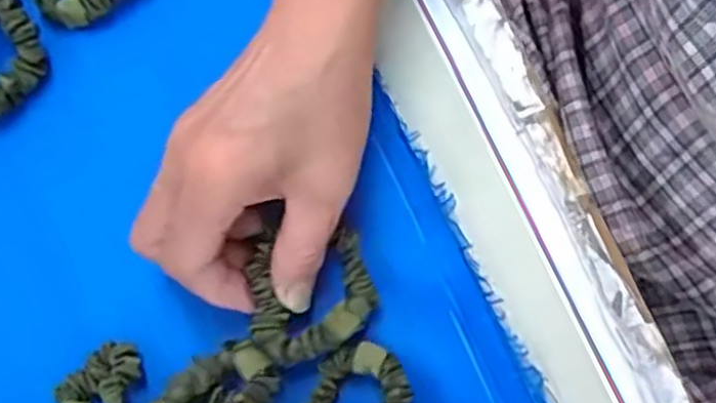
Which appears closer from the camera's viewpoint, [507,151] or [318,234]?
[318,234]

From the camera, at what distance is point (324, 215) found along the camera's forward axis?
0.311 metres

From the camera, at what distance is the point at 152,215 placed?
0.314 metres

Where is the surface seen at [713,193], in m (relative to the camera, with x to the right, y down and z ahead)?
(0.184, -0.004, 0.375)

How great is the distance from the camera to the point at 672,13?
0.278 m

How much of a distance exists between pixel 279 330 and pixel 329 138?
90 mm

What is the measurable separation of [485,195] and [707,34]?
117 mm

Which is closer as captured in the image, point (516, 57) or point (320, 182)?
point (320, 182)

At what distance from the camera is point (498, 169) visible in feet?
1.144

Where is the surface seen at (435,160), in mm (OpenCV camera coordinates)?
(37, -19, 349)

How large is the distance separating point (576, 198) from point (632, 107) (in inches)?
3.46

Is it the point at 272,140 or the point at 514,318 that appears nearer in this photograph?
the point at 272,140

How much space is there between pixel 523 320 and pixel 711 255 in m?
0.140

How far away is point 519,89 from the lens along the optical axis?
36.3 cm

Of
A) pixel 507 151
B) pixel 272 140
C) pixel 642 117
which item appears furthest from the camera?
pixel 642 117

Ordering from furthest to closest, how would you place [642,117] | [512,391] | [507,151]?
[642,117] > [507,151] > [512,391]

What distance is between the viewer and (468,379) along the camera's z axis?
0.322 metres

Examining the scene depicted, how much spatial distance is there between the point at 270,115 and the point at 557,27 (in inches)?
8.27

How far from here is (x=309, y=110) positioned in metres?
0.295

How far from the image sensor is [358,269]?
1.094 feet

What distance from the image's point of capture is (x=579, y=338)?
0.321 meters

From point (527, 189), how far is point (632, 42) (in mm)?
117

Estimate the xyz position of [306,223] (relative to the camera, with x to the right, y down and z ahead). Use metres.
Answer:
(-0.022, 0.009, 0.313)
